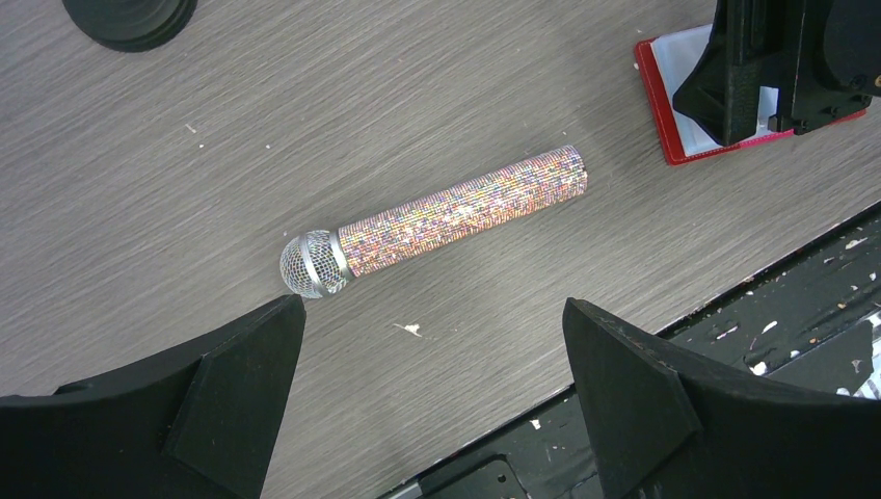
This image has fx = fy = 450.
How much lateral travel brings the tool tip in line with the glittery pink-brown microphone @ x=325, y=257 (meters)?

0.076 metres left

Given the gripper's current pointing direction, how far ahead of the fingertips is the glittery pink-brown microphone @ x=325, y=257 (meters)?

0.116 metres

